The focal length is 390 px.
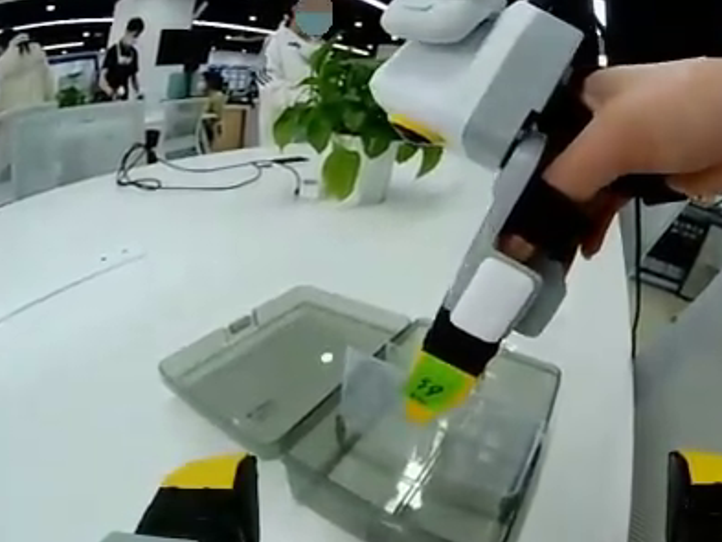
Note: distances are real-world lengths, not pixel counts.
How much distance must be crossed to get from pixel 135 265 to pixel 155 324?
0.146m

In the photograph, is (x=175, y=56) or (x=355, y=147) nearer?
(x=355, y=147)

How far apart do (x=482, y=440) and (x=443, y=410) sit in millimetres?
104

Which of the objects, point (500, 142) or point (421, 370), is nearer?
point (500, 142)

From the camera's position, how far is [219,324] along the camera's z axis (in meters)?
0.341

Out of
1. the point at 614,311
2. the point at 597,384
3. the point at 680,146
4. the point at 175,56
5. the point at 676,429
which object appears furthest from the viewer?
the point at 175,56

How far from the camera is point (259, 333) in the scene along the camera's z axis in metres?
0.296

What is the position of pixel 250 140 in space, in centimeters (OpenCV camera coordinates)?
(-138.9, -154.0, 437.3)

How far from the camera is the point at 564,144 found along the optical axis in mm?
115

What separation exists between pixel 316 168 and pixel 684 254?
9.188 ft

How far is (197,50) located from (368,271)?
12.244ft

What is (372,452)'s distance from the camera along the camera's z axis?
0.223 m

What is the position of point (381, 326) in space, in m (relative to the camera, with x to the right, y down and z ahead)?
(0.016, 0.044, 0.307)

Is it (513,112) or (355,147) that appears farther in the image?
(355,147)

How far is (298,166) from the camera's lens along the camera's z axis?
3.306 ft

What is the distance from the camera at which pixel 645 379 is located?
0.283 meters

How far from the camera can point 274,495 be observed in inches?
7.52

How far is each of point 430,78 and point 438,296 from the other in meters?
0.317

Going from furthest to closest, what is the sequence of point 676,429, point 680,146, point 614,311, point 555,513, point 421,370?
1. point 614,311
2. point 676,429
3. point 555,513
4. point 421,370
5. point 680,146

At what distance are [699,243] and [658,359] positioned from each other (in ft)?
9.277

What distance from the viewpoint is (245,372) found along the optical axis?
0.250 meters

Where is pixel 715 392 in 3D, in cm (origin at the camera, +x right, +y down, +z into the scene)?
(26.0, 9.3, 18.8)

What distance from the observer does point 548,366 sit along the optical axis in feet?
0.786
